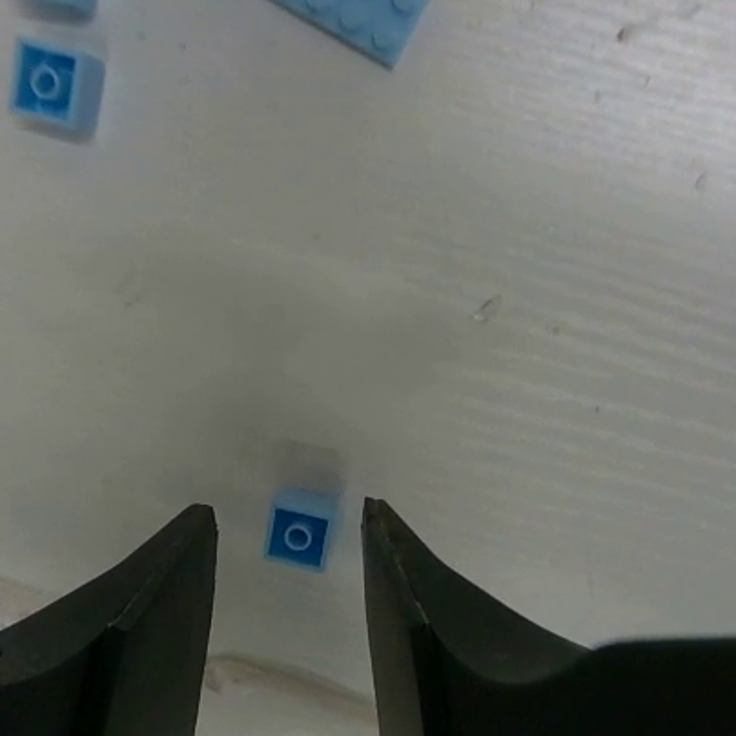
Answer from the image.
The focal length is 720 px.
<question>Which is horizontally closer to the image's left edge, the tiny light-blue square brick at pixel (x=303, y=514) or the blue lego at pixel (x=57, y=92)?</question>
<answer>The blue lego.</answer>
<question>Which of the image's two halves, left or right, should you print if you want the blue lego at pixel (x=57, y=92) in the print?</question>
<answer>Left.</answer>
